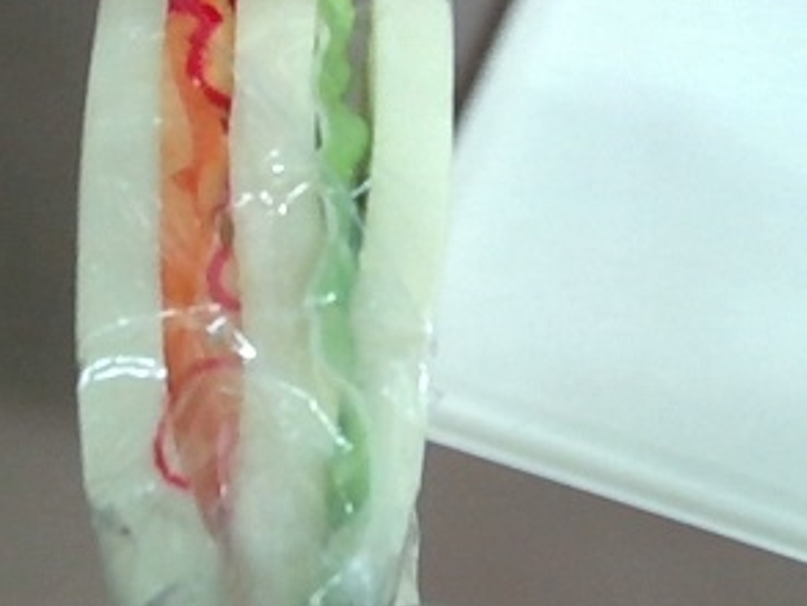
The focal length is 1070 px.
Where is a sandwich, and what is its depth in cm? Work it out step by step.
Position in the image: (254, 359)
Endpoints: (78, 347), (427, 366)
Apparent size = sqrt((427 - 78)^2 + (366 - 347)^2) = 350 px
True size: about 3.8 cm
Distance = focal length * true size / apparent size = 1070 * 3.8 / 350 = 11.6 cm
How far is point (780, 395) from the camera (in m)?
0.38
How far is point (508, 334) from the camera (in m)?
0.36
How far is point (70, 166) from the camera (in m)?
0.33
